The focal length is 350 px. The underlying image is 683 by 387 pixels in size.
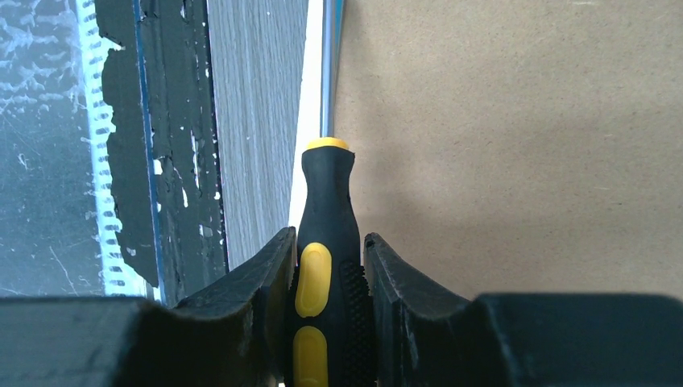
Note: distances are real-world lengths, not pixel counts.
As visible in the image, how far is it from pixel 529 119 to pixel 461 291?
84mm

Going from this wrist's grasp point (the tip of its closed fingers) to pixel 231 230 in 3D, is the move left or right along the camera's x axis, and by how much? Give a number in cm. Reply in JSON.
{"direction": "left", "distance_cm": 6.7}

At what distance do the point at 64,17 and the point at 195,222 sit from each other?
0.21 m

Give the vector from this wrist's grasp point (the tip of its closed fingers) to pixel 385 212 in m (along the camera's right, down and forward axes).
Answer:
(0.028, -0.011, 0.030)

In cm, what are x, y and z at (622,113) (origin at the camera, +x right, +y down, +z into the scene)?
(11.5, -3.4, 13.9)

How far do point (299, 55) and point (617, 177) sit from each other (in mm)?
168

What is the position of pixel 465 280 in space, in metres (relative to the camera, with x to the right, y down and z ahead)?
(0.061, 0.039, 0.165)

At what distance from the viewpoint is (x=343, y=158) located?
0.436 feet

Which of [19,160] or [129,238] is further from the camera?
[19,160]

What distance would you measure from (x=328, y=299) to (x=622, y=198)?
0.13 m

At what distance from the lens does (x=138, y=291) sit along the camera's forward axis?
0.877 ft

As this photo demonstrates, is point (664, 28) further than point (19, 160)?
No

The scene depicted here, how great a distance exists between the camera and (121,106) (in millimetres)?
261

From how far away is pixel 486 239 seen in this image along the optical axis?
0.16 metres

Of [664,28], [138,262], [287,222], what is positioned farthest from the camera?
[138,262]

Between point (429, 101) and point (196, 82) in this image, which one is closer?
point (429, 101)

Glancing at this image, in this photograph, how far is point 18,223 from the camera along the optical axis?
0.32m

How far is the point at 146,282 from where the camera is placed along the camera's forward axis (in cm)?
26.3

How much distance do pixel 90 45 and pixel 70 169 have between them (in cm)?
10.2

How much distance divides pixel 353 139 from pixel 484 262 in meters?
0.09

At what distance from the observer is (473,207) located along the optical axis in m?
0.16

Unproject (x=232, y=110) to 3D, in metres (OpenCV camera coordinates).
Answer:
(-0.068, -0.056, 0.225)

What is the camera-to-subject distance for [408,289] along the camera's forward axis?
0.280 feet

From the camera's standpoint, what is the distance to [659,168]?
5.32 inches

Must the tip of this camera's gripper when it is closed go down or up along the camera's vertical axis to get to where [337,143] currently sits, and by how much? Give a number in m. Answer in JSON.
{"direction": "up", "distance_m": 0.039}

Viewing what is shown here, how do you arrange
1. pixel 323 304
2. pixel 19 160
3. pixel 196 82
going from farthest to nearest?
pixel 19 160
pixel 196 82
pixel 323 304

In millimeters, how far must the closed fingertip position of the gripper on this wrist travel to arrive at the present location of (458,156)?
72
